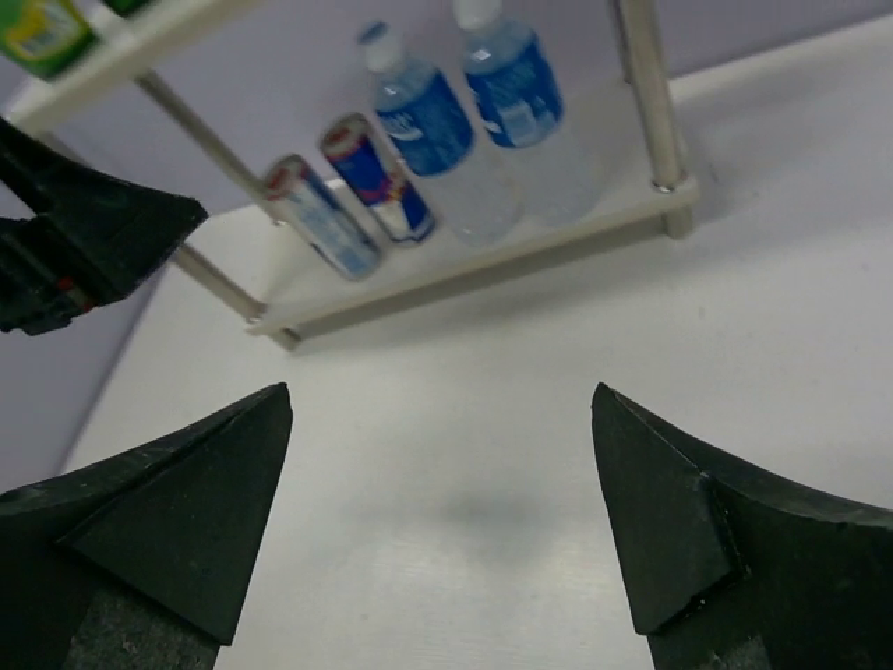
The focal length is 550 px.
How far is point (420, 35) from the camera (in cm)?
63.9
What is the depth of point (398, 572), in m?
0.458
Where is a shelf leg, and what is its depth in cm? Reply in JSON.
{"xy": [677, 222], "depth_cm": 49.8}
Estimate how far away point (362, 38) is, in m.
0.390
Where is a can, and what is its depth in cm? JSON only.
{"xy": [352, 145], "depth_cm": 47.2}
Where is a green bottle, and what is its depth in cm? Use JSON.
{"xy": [45, 34], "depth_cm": 38.9}
